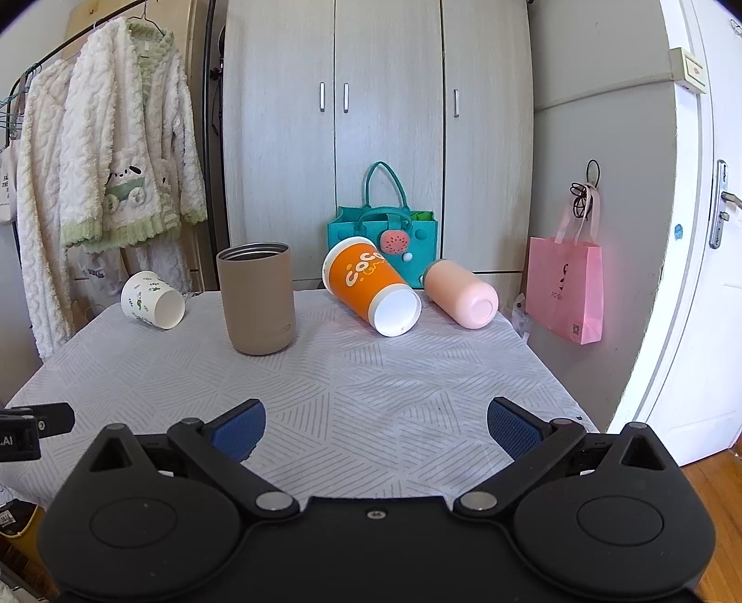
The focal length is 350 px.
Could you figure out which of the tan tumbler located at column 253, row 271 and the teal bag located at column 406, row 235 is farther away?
The teal bag
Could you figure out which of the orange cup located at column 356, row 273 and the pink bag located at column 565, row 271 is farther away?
The pink bag
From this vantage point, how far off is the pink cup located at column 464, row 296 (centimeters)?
Approximately 38.2 centimeters
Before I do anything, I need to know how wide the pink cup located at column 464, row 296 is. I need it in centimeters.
Approximately 5.5 centimeters
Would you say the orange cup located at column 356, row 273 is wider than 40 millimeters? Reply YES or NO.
YES
